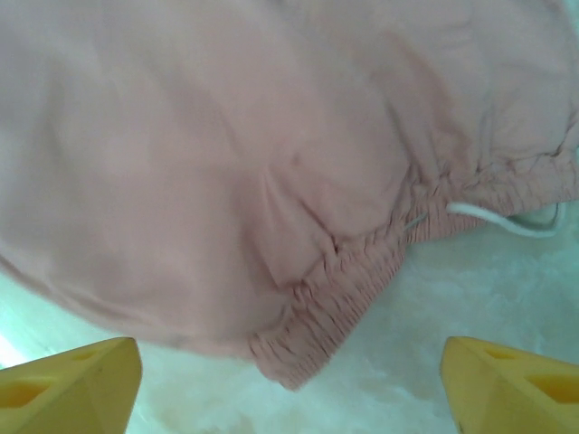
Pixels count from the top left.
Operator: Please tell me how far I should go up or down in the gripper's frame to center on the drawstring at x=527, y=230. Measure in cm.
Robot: 5.6 down
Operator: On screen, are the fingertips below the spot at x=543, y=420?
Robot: no
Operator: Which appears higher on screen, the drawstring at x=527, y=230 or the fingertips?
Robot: the drawstring at x=527, y=230
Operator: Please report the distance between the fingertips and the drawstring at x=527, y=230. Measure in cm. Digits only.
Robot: 26.6
